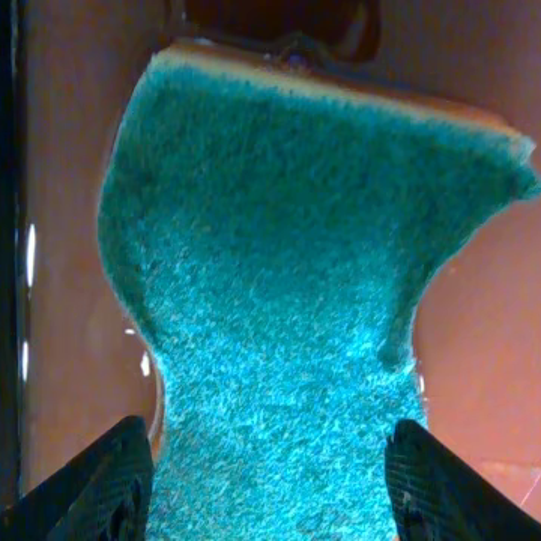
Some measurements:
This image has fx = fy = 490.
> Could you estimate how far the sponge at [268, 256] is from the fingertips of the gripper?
About 37 mm.
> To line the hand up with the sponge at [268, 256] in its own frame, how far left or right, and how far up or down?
Right: 1 mm, then up: 34 mm.
